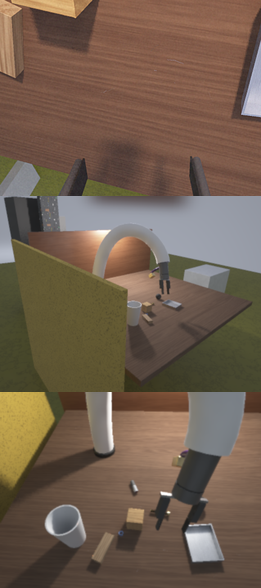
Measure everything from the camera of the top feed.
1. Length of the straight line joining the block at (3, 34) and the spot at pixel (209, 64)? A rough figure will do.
19 centimeters
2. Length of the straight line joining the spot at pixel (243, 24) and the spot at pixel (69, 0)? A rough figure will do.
12 centimeters
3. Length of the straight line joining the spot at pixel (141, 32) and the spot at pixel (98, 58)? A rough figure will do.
6 centimeters
